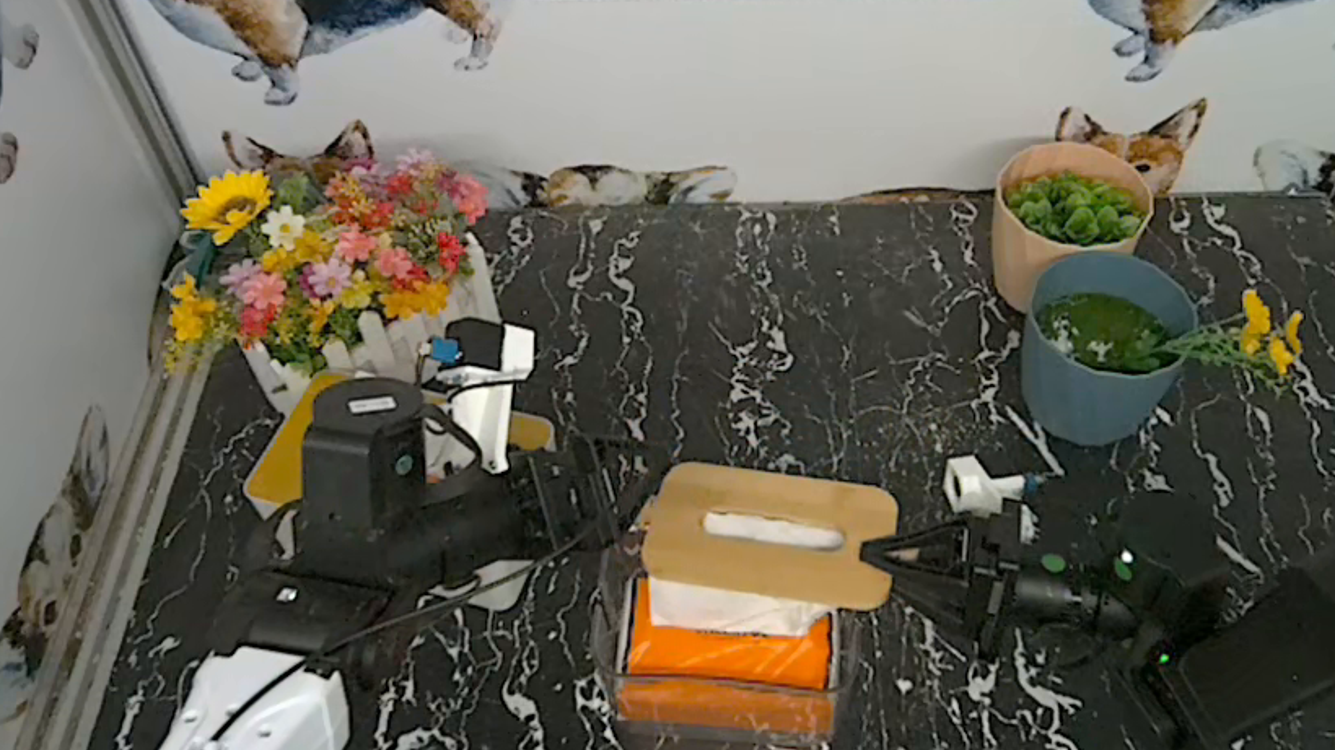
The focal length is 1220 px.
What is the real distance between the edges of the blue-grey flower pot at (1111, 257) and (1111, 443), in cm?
15.8
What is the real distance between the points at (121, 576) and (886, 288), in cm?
72.0
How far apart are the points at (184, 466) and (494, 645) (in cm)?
33.5
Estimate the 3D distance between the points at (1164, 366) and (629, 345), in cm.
46.9
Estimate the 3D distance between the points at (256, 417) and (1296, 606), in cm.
86.3
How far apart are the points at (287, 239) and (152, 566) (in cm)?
29.5
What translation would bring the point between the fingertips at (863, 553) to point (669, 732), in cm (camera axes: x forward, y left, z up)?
6.3, 13.6, -14.5
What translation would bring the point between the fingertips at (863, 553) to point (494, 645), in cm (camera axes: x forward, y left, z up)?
11.0, 27.5, -9.3
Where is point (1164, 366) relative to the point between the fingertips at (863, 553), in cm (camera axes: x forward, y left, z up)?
13.6, -25.5, 12.2
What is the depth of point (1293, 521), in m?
1.005
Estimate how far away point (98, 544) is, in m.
1.056
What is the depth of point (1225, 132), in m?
1.225
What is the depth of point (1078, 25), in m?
1.112
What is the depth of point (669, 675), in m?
0.855
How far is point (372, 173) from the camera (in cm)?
100.8
